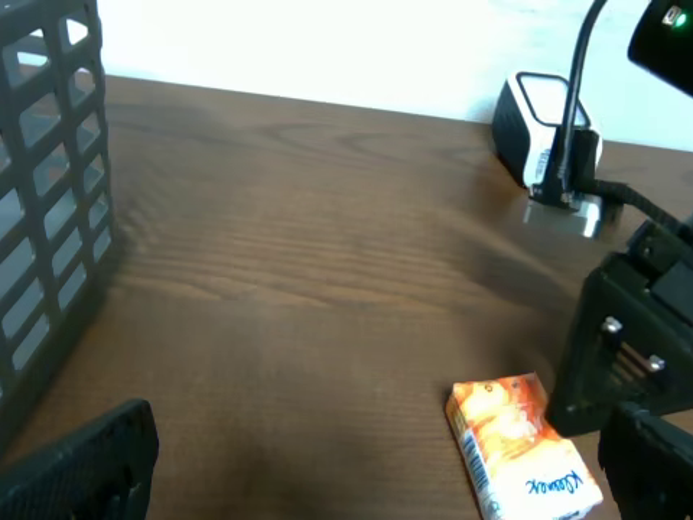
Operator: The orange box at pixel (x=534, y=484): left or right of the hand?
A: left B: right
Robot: B: right
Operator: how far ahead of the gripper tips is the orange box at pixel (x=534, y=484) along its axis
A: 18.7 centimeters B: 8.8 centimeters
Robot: B: 8.8 centimeters
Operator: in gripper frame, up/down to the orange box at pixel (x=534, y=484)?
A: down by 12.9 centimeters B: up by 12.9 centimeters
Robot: A: down by 12.9 centimeters
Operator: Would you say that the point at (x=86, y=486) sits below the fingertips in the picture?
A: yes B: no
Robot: A: yes
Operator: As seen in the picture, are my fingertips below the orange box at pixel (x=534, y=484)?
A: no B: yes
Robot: A: no
